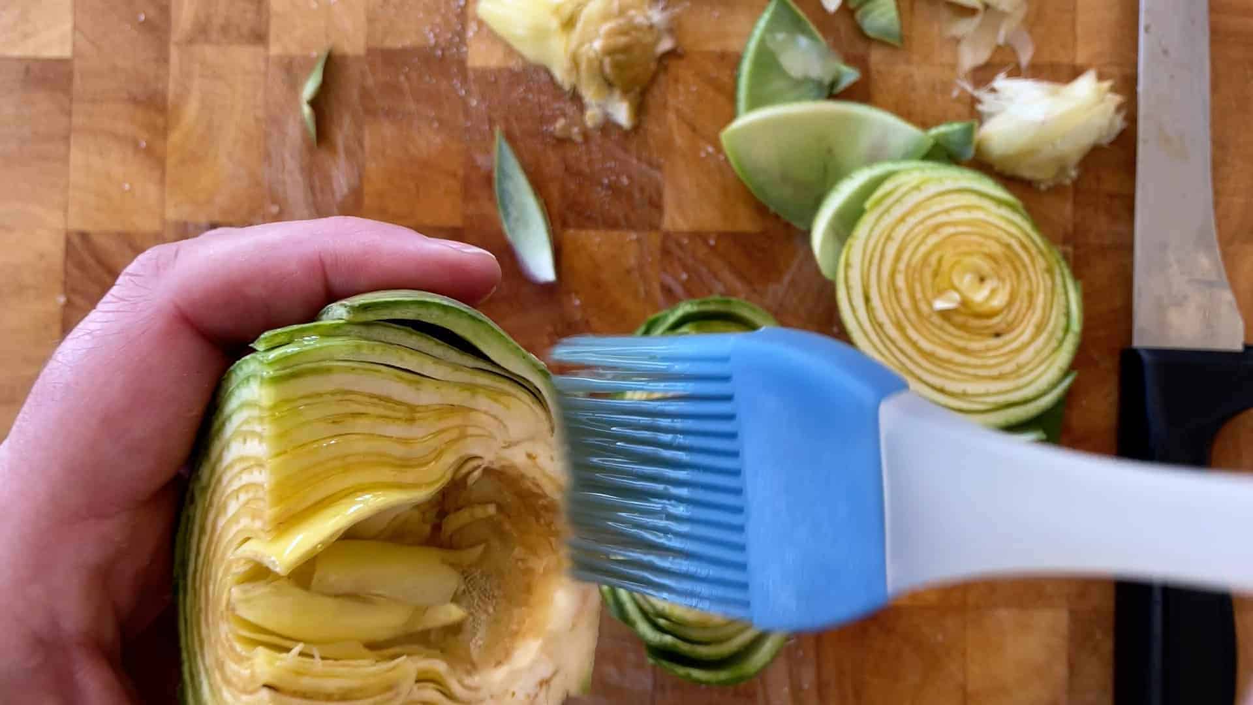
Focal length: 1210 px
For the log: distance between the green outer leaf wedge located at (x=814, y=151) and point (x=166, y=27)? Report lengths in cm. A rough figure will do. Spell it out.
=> Fifteen centimetres
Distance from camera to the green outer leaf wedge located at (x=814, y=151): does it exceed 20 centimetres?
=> Yes
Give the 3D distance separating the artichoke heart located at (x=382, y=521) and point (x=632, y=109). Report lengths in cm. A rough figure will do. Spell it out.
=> Twelve centimetres
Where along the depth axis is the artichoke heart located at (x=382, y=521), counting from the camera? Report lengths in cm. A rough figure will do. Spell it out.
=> Twenty-one centimetres
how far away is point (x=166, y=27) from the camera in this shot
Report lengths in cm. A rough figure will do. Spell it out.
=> Twenty-eight centimetres
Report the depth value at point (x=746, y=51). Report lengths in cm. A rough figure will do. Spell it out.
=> Twenty-eight centimetres
